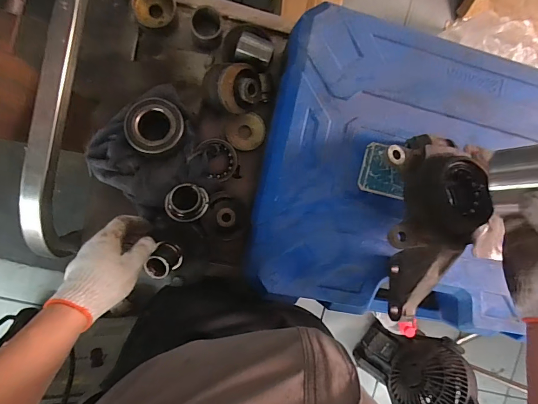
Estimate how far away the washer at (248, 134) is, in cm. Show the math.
Edges: (225, 131), (265, 131)
Physical span ≈ 6.5 cm
Span in the image = 265 − 225 = 40 px
Focal length ≈ 350 px
Distance = focal length × physical span ÷ span in the image = 350 × 6.5 ÷ 40 = 56.9 cm
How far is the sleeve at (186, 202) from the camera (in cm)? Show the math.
Edges: (164, 202), (209, 202)
Physical span ≈ 6.5 cm
Span in the image = 209 − 164 = 45 px
Distance = focal length × physical span ÷ span in the image = 350 × 6.5 ÷ 45 = 50.6 cm
